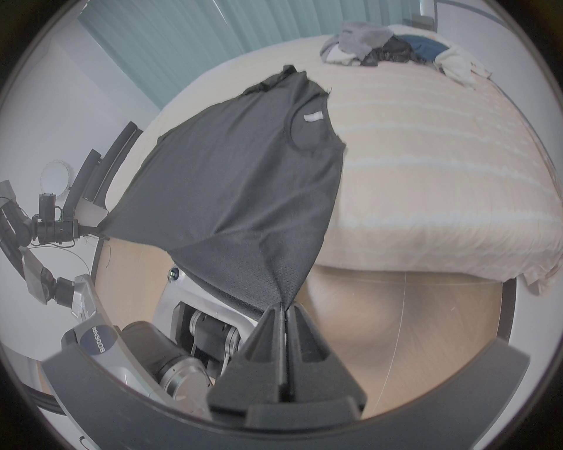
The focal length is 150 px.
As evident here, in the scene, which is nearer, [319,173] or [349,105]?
[319,173]

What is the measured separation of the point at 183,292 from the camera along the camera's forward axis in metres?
0.383

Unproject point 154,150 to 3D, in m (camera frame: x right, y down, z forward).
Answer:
(-0.465, -0.275, 0.421)

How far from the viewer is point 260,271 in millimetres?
129

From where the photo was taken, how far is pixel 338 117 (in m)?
0.214

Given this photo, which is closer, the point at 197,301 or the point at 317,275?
the point at 197,301

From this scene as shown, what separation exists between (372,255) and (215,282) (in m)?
0.222

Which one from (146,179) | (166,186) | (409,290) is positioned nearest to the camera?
(166,186)

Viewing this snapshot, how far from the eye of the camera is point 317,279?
53.8 cm

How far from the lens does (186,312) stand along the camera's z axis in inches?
15.80

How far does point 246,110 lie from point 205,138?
0.113 metres

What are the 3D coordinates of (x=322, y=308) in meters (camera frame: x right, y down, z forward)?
(0.151, 0.300, 0.497)

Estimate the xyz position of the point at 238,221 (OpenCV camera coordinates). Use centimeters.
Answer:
(-5.1, -0.4, 18.1)

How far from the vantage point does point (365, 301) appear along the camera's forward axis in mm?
460

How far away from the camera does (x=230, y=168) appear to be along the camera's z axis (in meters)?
0.230

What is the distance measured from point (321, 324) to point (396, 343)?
288 mm

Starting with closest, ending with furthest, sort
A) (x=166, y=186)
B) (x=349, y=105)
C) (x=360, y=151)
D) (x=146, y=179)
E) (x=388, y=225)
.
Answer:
(x=388, y=225) < (x=360, y=151) < (x=349, y=105) < (x=166, y=186) < (x=146, y=179)

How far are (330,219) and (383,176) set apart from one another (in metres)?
0.085

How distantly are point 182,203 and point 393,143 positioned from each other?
0.351 metres

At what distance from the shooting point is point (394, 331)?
0.385 metres

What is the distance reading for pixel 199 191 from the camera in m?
0.238

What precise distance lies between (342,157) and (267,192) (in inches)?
4.31

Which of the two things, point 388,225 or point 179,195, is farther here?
point 179,195
